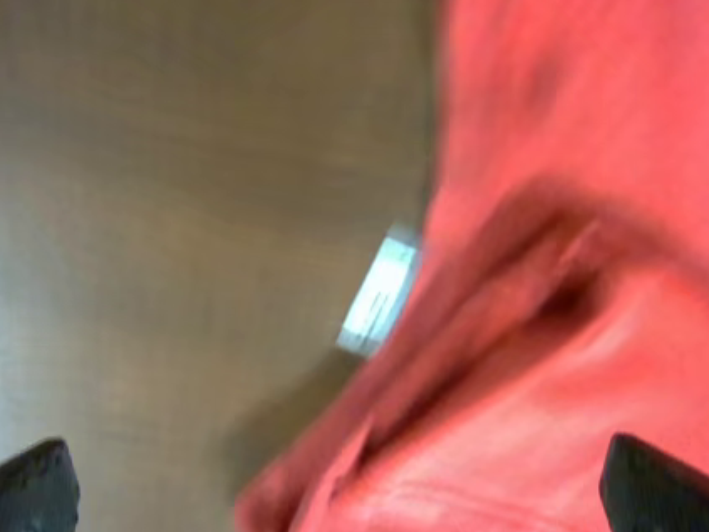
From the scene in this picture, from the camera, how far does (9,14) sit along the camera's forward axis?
142 millimetres

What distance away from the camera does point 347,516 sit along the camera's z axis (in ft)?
0.67

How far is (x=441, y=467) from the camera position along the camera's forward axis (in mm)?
205

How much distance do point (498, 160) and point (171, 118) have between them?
0.10 m

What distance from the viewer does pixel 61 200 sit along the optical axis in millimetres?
158

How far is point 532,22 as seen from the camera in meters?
0.16

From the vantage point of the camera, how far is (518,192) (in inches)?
6.80

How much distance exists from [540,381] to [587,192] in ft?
0.23

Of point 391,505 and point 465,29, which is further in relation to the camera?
point 391,505

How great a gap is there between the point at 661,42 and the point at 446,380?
12.5 centimetres

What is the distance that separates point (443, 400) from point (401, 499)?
0.149 ft

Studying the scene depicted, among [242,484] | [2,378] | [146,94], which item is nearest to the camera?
[146,94]

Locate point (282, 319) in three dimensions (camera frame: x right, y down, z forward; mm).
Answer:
(-24, 18, 178)

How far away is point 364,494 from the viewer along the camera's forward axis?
20.2cm

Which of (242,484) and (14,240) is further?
(242,484)

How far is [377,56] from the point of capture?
0.15 metres

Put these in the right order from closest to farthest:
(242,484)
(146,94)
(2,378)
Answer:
1. (146,94)
2. (2,378)
3. (242,484)

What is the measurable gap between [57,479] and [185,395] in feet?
0.32

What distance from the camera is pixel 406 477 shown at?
20.4 centimetres

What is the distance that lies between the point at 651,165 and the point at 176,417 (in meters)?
0.18

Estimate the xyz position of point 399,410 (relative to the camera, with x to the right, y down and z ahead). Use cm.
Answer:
(1.6, 5.1, 19.3)

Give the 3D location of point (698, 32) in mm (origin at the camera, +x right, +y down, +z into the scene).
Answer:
(102, -69, 163)

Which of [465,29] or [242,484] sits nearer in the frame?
[465,29]
